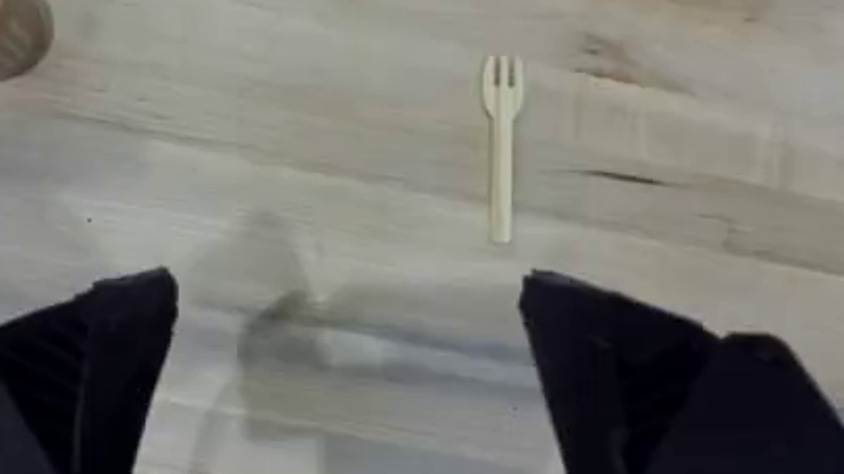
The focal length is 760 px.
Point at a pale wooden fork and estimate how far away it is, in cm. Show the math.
Position in the image: (506, 71)
Endpoints: (504, 57), (504, 242)
Apparent size = 242 − 57 = 185 px
Actual size ≈ 11.1 cm
Depth = focal length × actual size / apparent size = 760 × 11.1 / 185 = 45.6 cm
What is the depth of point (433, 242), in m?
0.45
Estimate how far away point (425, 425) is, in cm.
43.7
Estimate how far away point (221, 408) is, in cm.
42.9
